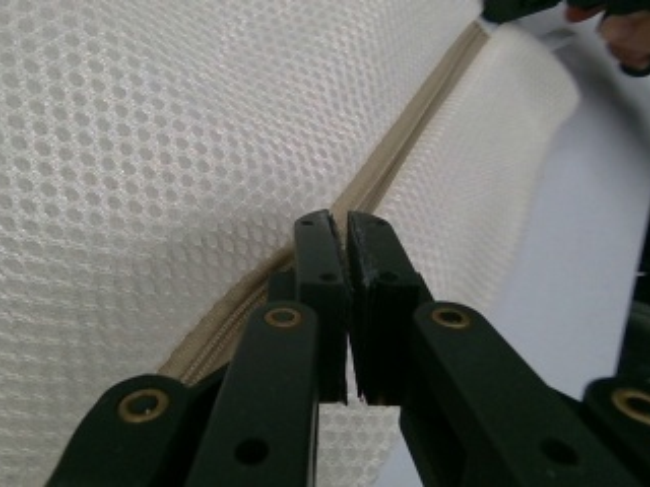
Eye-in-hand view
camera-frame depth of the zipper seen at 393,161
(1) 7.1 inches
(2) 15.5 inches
1
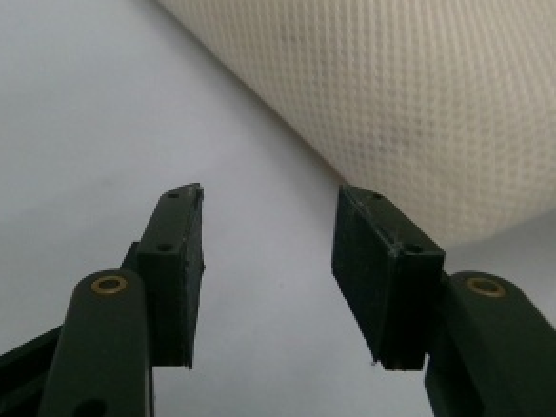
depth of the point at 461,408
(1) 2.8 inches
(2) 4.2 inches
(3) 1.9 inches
1
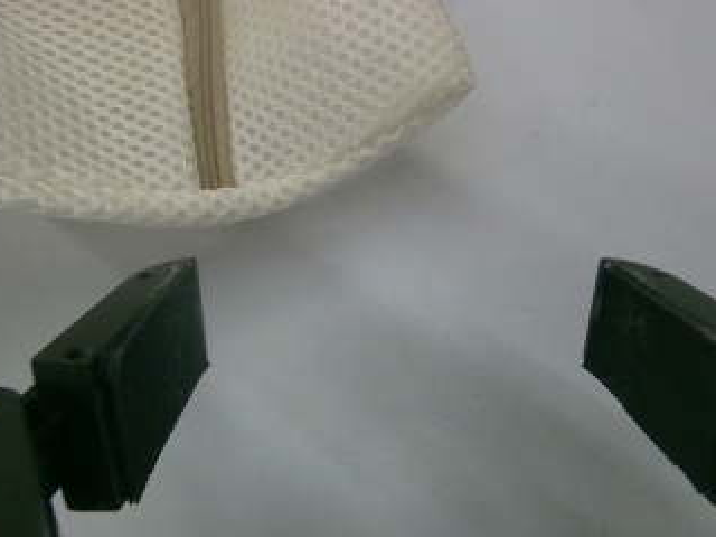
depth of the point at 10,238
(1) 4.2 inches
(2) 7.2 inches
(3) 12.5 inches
2
